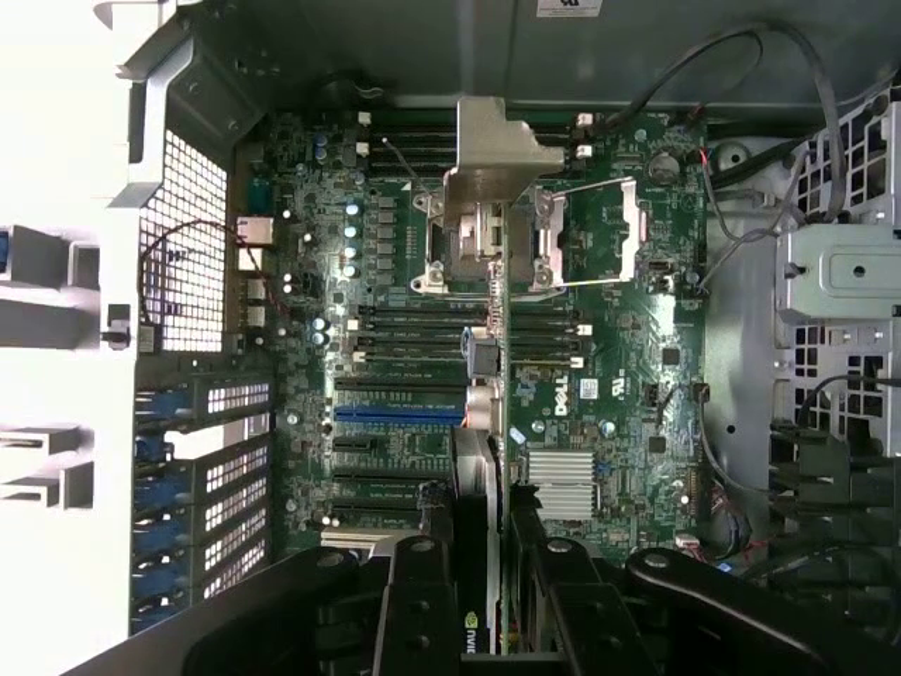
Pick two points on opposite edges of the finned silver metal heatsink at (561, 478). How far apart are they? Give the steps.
True size ≈ 4.5 cm
Edges: (561, 451), (561, 520)
Size in the image = 520 - 451 = 69 px
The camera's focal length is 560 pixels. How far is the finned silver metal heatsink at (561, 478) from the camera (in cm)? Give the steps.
Distance from the camera = focal length · true size / size in the image = 560 · 4.5 / 69 = 36.5 cm
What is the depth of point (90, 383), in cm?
40.0
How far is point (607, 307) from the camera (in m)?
0.367
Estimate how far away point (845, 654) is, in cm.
7.4
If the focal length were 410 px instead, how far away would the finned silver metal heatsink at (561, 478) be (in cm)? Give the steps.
Distance from the camera = focal length · true size / size in the image = 410 · 4.5 / 69 = 26.7 cm
